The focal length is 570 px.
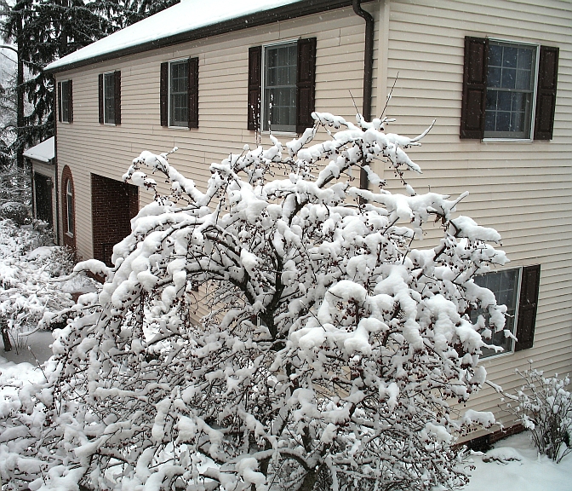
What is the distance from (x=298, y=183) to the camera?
164 inches

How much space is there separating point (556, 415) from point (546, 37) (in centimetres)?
539

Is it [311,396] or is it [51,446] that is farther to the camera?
[51,446]

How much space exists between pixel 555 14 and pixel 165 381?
745 centimetres

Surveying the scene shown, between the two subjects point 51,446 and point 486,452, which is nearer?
point 51,446

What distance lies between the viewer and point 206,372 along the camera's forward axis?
15.1ft

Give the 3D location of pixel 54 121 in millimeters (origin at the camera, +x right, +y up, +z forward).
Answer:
(-8379, 4490, 20766)

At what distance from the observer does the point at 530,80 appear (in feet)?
27.3

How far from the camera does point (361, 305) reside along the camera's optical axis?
3.20m

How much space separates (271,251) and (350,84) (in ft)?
11.3

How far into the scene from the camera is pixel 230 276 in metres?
4.54

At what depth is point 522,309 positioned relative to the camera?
28.7 ft

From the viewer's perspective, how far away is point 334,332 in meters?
3.13

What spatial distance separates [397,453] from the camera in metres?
5.00

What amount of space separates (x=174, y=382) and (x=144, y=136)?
972 centimetres

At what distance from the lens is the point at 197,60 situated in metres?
10.8

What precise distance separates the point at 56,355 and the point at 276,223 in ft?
6.71

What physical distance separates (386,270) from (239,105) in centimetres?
666

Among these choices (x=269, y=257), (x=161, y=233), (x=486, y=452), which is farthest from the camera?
(x=486, y=452)

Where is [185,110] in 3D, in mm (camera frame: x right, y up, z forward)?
(-2041, 2753, 11688)

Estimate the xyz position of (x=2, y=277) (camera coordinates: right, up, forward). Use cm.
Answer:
(-547, -62, 1108)

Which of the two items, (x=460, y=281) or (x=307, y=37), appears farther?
(x=307, y=37)

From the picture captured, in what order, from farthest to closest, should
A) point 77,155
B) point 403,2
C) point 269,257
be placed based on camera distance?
point 77,155 → point 403,2 → point 269,257
